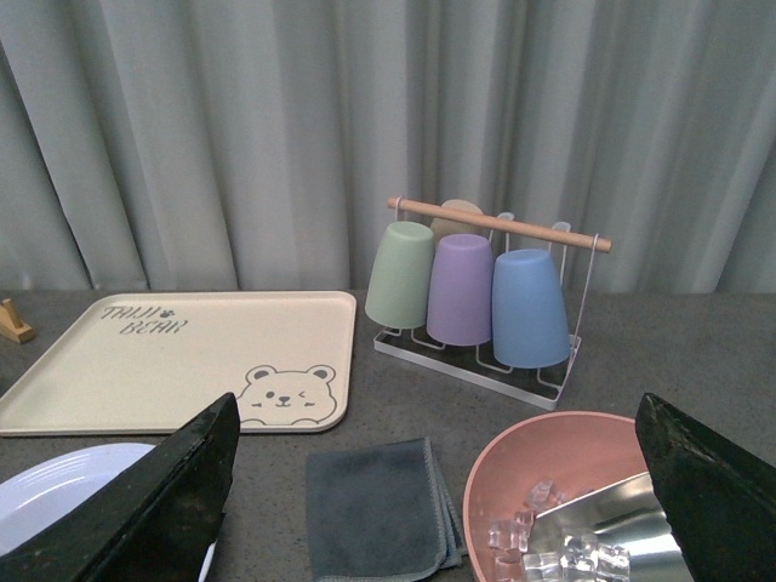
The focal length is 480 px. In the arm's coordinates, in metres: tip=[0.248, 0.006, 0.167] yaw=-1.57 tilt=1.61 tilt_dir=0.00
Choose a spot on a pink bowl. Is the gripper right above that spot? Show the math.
Pink bowl: pixel (583, 451)
Going straight down, the gripper lands: below the image
Offset right in the image ≈ 0.143 m
Offset up in the image ≈ 0.208 m
Image right, in the arm's axes = (cos(yaw), sin(yaw)) = (cos(-1.57), sin(-1.57)) = (0.001, -1.000)
Image up, in the arm's axes = (-sin(yaw), cos(yaw)) = (1.000, 0.001)
Move = offset right × image right + offset up × image up = 0.143 × (0.001, -1.000) + 0.208 × (1.000, 0.001) = (0.208, -0.143) m
New position = tip + move = (0.248, 0.006) + (0.208, -0.143) = (0.456, -0.137) m
Length of the move = √(0.208² + (-0.143)²) = 0.252 m
Lined up (within 0.02 m)? 0.252 ≥ 0.02, so no
